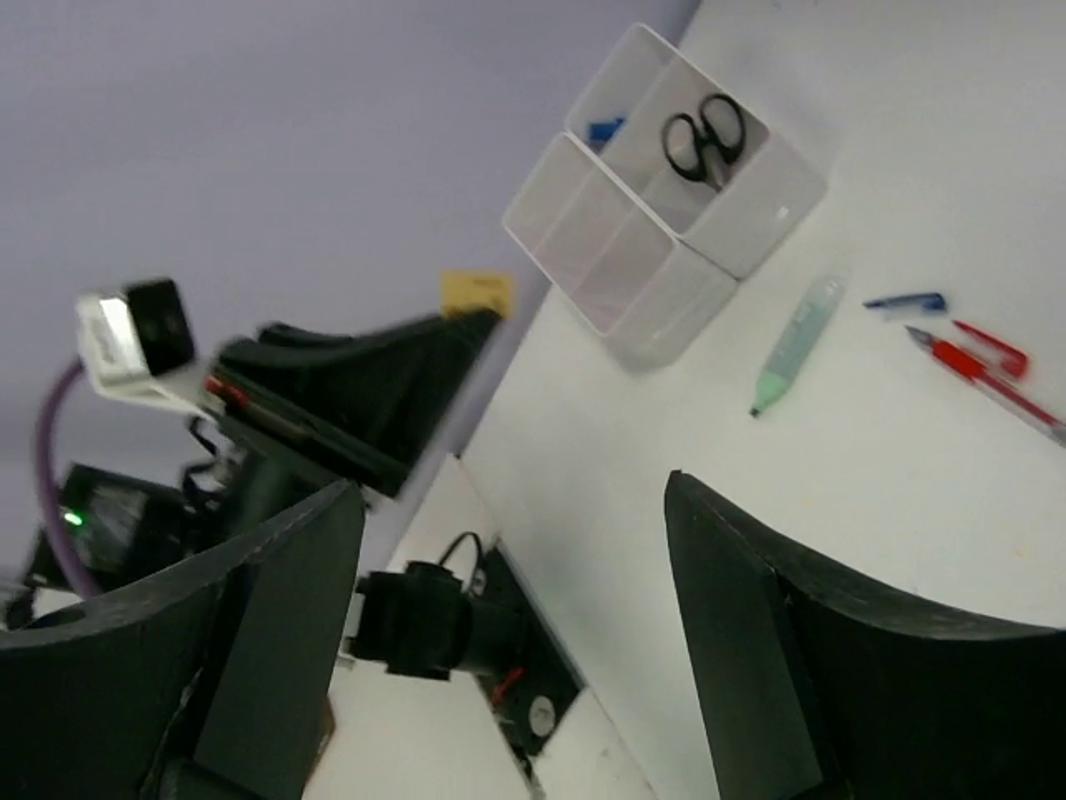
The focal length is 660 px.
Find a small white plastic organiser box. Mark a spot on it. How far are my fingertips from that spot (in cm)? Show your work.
Where the fingertips would meet: at (513, 490), depth ≈ 14.9 cm
Small white plastic organiser box: at (650, 249), depth ≈ 51.7 cm
Ahead = object depth − fingertip depth = 51.7 − 14.9 = 36.8 cm
Right of the fingertips ≈ 9.5 cm
Down from the fingertips ≈ -14.2 cm
Distance = √(ahead² + right² + down²) = √(36.8² + 9.5² + (-14.2)²) = 40.6 cm
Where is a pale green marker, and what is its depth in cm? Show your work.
Position in the image: (797, 340)
Opposite edges: (754, 415), (835, 275)
Size in the image = √((835 − 754)² + (415 − 275)²) = 162 px
True size ≈ 10.7 cm
Distance from the camera = focal length × true size ÷ size in the image = 660 × 10.7 ÷ 162 = 43.6 cm
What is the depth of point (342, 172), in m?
0.648
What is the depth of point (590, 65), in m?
0.696
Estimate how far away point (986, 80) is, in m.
0.396
